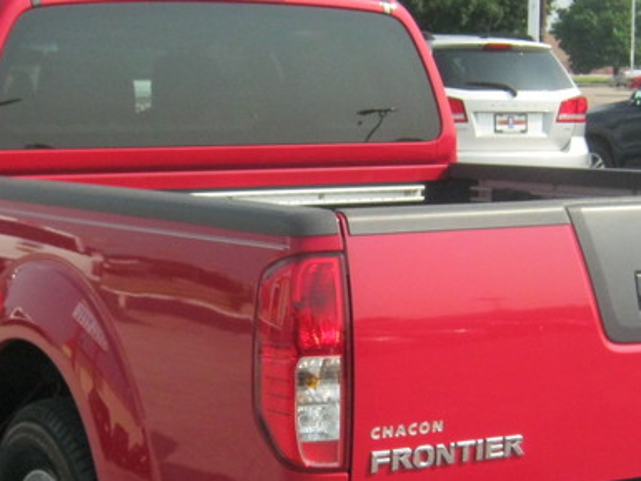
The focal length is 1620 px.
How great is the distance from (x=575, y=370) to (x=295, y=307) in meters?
0.66

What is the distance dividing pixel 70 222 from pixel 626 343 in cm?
135

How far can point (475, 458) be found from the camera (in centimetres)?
325

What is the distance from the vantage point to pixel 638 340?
344 centimetres

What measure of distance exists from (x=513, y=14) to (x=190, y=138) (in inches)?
2072

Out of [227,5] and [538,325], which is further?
[227,5]

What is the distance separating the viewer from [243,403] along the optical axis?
3194 millimetres

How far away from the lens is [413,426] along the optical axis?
10.4 feet

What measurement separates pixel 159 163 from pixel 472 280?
6.84 ft

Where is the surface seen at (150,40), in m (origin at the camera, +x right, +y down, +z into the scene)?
(-0.54, -0.63, 5.16)

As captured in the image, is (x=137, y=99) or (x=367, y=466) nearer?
(x=367, y=466)

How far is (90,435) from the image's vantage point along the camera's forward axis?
12.1 ft

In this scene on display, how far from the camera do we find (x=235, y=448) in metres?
3.24

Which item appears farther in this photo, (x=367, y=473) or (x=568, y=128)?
(x=568, y=128)

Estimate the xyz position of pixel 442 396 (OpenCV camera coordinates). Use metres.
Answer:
(0.24, 0.31, 3.20)

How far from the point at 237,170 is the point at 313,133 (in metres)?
0.31

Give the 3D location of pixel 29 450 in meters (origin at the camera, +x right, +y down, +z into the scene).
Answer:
(-0.73, 0.53, 4.04)

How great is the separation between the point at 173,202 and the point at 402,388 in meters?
0.67

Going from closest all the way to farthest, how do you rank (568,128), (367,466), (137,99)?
(367,466)
(137,99)
(568,128)

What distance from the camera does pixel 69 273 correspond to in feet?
12.6

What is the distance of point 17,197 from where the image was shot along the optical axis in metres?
4.20

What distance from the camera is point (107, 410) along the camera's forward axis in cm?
362

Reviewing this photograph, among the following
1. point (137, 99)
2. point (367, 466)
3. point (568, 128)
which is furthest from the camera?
point (568, 128)
